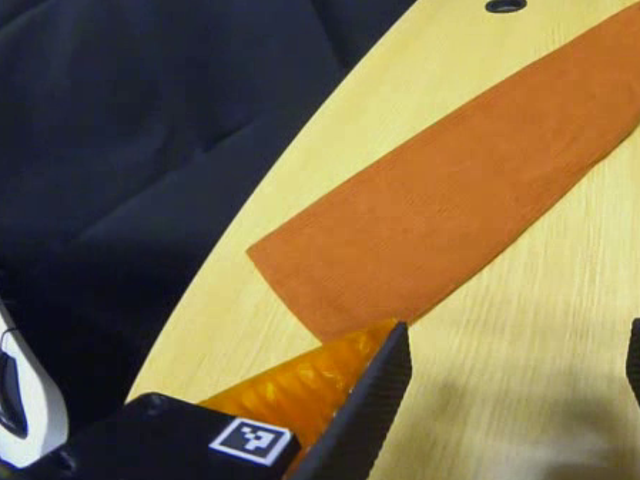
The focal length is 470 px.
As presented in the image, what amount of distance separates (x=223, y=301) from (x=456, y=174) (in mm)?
186

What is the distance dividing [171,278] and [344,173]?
2.074ft

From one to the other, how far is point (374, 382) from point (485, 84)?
13.08 inches

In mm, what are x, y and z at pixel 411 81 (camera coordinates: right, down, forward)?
(80, -168, 400)

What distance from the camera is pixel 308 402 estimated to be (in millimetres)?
114

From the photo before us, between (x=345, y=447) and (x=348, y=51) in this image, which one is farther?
(x=348, y=51)

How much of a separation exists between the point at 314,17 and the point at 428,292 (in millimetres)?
586

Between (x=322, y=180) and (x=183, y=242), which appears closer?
(x=322, y=180)

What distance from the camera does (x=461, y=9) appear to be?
1.582ft

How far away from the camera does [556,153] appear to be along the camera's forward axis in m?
0.268

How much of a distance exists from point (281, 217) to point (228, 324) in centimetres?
9.8

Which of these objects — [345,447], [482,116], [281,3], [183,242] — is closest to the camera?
[345,447]

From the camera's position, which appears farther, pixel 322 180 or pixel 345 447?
pixel 322 180

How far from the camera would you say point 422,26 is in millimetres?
483

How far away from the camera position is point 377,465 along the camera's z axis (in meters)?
0.195

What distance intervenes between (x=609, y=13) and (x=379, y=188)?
0.357 metres

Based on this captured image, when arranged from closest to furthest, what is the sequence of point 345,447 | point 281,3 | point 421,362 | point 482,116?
point 345,447 → point 421,362 → point 482,116 → point 281,3

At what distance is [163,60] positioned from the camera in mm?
615

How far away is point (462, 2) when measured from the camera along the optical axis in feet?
1.634

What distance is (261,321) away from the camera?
27.9 centimetres

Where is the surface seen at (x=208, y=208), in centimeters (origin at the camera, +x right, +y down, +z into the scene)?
(-20.0, -5.2, 79.8)

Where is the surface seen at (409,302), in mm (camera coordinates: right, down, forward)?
(47, 39, 245)

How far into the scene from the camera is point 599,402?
166 millimetres
